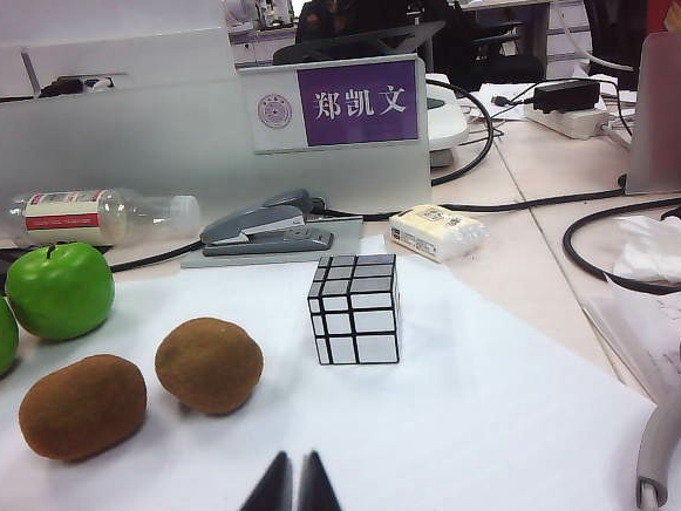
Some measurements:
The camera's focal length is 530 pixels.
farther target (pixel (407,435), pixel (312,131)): Pixel (312,131).
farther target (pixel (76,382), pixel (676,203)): Pixel (676,203).
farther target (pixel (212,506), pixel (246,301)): Pixel (246,301).
